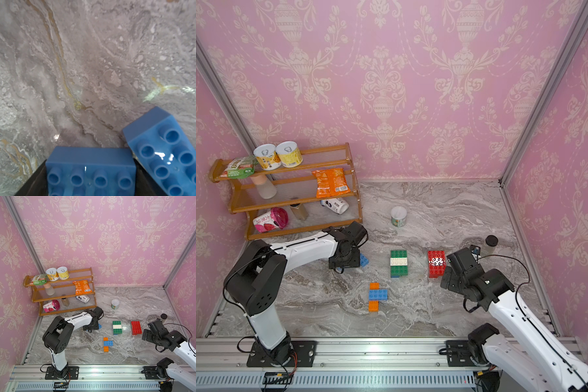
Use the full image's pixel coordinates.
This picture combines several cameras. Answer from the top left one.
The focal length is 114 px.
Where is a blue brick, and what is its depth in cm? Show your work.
Position in the image: (90, 168)
Edges: (46, 174), (135, 174)
Span in pixels = 135 − 46 = 89 px
Actual span ≈ 6.2 cm
Distance from the camera = focal length × actual span ÷ span in pixels = 114 × 6.2 ÷ 89 = 7.9 cm
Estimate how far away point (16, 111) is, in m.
0.10
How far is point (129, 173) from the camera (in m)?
0.08
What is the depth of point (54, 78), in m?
0.09
